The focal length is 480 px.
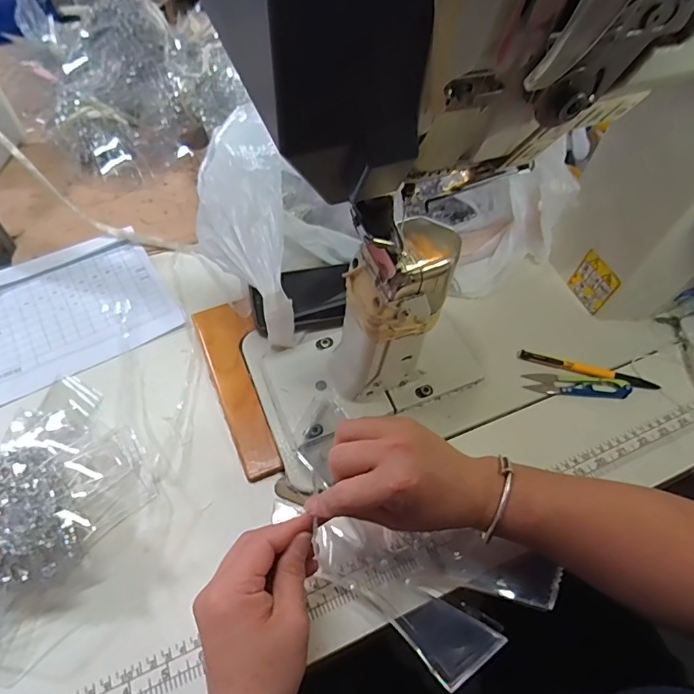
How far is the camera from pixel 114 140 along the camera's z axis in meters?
0.719

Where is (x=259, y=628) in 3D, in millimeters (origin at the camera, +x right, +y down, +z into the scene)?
(-50, 161, 279)

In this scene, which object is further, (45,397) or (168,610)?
(45,397)

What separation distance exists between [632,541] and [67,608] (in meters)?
0.398

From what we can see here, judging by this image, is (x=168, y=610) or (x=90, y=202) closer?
(x=168, y=610)

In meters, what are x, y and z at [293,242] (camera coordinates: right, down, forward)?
(-0.058, -0.112, 0.523)

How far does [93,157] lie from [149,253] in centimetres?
23.0

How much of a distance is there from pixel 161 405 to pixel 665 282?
533mm

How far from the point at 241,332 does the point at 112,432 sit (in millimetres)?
150

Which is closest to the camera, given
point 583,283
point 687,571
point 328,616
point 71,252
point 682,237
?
point 687,571

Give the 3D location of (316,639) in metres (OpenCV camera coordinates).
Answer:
(-0.022, 0.210, 0.348)

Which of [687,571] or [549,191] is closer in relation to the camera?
[687,571]

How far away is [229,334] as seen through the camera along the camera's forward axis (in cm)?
49.6

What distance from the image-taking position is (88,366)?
1.655ft

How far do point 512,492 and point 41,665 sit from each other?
0.346 meters

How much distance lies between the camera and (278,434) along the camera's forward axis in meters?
0.445

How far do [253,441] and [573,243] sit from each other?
42.1 centimetres

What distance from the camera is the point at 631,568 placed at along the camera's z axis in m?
0.309

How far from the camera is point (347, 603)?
36.5 centimetres

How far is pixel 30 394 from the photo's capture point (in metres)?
0.484

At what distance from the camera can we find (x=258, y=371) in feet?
1.565

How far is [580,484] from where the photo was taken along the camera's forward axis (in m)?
0.332

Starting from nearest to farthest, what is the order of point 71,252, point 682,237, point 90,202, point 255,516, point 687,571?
point 687,571, point 255,516, point 682,237, point 71,252, point 90,202
